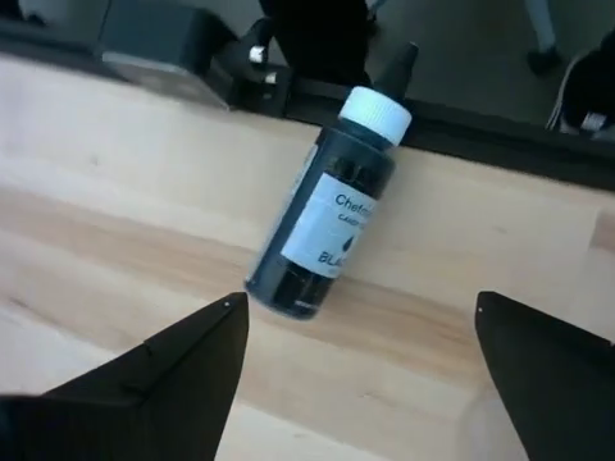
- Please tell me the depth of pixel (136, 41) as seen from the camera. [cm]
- roughly 15.4cm
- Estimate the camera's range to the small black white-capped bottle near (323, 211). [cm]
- roughly 15.4cm
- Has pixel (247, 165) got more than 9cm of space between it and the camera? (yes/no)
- yes
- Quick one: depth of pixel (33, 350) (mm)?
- roughly 239mm
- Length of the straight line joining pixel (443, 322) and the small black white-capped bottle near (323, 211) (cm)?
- roughly 7.3cm
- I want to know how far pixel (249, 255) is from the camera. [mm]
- roughly 201mm
